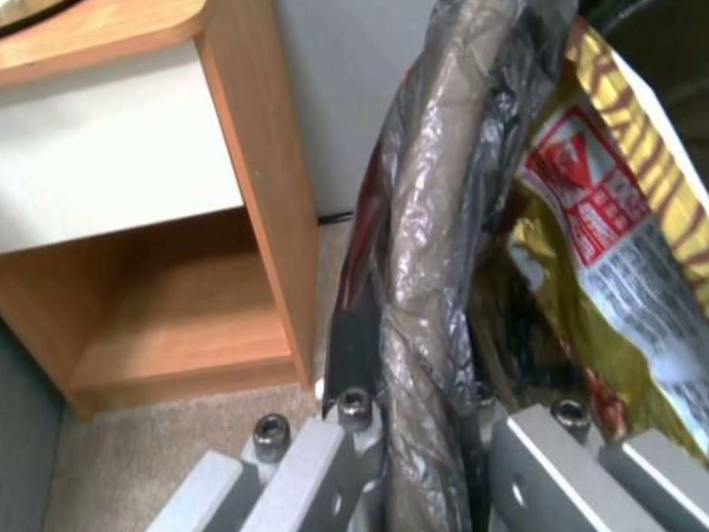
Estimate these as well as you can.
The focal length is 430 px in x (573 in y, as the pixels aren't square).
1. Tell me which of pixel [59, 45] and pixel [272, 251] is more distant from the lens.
Pixel [272, 251].
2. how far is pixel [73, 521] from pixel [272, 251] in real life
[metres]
~0.446m.
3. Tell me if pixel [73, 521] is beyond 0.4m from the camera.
Yes.
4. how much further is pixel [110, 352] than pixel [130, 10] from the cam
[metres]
~0.286m.
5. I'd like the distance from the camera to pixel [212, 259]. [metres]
~0.802m.
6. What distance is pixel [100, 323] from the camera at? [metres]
~0.748m.
